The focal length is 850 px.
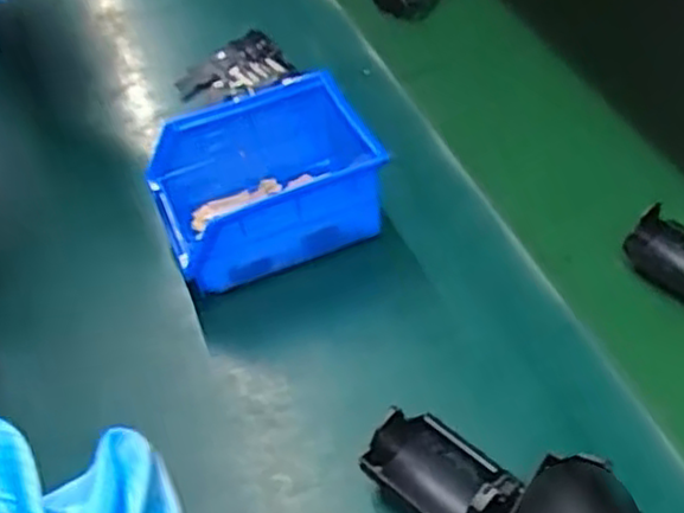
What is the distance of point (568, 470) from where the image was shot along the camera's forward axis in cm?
40.3

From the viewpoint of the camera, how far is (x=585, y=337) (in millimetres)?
469

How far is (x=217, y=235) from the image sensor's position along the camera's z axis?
1.659 ft

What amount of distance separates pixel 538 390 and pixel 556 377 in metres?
0.012

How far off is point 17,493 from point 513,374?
0.278m

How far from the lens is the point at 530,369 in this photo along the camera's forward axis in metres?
0.480

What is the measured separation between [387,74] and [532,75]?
0.130m

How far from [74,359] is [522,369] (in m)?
0.299

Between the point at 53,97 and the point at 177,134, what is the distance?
0.227m

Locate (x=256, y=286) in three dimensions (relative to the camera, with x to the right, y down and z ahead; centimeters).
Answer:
(-5.5, 1.9, 54.9)

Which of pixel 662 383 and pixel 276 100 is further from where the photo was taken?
pixel 276 100

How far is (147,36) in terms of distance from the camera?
88.2cm

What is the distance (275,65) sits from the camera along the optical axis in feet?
2.346

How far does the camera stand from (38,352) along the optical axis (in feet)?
1.900

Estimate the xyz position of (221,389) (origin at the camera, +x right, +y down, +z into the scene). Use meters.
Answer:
(-0.072, 0.079, 0.505)

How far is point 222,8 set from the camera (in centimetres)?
82.6

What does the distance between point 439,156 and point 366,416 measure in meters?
0.182

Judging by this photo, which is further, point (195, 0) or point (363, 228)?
point (195, 0)

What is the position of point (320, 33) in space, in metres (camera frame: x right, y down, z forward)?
(-0.019, -0.196, 0.753)

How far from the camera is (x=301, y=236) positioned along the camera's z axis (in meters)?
0.538

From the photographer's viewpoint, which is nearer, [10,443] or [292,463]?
[10,443]

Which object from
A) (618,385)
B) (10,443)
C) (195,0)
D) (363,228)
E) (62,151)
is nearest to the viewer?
(10,443)

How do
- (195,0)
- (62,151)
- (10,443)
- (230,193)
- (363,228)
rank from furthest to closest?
1. (195,0)
2. (62,151)
3. (230,193)
4. (363,228)
5. (10,443)
